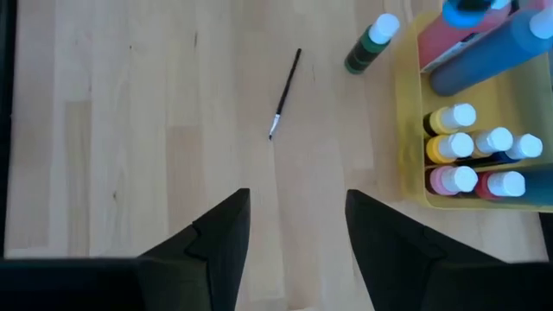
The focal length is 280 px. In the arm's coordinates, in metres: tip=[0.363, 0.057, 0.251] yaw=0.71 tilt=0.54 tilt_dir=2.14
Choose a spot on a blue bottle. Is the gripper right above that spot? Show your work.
Blue bottle: at (521, 39)
Where the gripper would land: (266, 202)
Offset right in the image ≈ 0.253 m
Offset up in the image ≈ 0.166 m
Image right, in the arm's axes = (cos(yaw), sin(yaw)) = (cos(0.71), sin(0.71)) = (0.758, 0.652)
Image up, in the arm's axes = (-sin(yaw), cos(yaw)) = (-0.652, 0.758)
Move = offset right * image right + offset up * image up = 0.253 * (0.758, 0.652) + 0.166 * (-0.652, 0.758) = (0.084, 0.291) m
New position = tip + move = (0.363, 0.057) + (0.084, 0.291) = (0.447, 0.348) m
Length of the move = sqrt(0.084^2 + 0.291^2) = 0.303 m
Lined up (within 0.02 m)? 0.303 >= 0.02, so no
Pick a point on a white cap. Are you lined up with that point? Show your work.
White cap: at (384, 27)
Where the gripper would land: (266, 202)
Offset right in the image ≈ 0.126 m
Offset up in the image ≈ 0.195 m
Image right, in the arm's axes = (cos(yaw), sin(yaw)) = (cos(0.71), sin(0.71)) = (0.758, 0.652)
Image up, in the arm's axes = (-sin(yaw), cos(yaw)) = (-0.652, 0.758)
Move = offset right * image right + offset up * image up = 0.126 * (0.758, 0.652) + 0.195 * (-0.652, 0.758) = (-0.032, 0.230) m
New position = tip + move = (0.363, 0.057) + (-0.032, 0.230) = (0.331, 0.287) m
Length of the move = sqrt((-0.032)^2 + 0.230^2) = 0.232 m
Lined up (within 0.02 m)? 0.232 >= 0.02, so no
